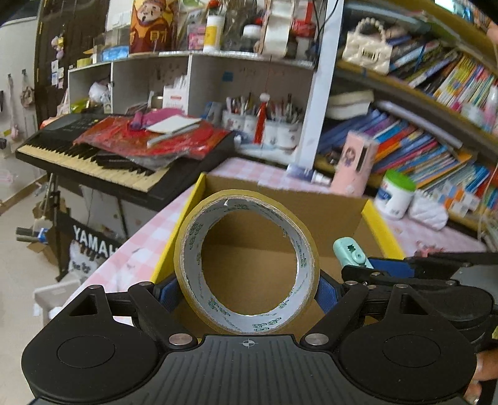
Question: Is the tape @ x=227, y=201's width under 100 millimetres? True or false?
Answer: True.

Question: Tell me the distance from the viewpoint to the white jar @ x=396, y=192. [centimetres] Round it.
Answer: 46 centimetres.

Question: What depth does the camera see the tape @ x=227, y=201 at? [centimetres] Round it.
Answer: 13 centimetres.

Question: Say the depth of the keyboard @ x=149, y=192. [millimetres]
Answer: 437 millimetres.

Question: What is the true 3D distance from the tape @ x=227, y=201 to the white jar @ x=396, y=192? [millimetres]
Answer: 491 millimetres.

